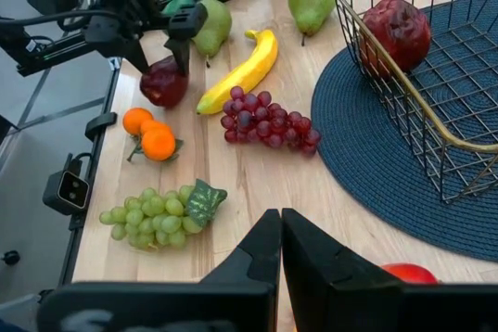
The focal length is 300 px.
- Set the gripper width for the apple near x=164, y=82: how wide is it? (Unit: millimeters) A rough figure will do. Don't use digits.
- Sixty-seven millimetres
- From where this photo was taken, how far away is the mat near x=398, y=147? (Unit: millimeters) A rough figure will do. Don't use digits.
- Three hundred twenty-nine millimetres
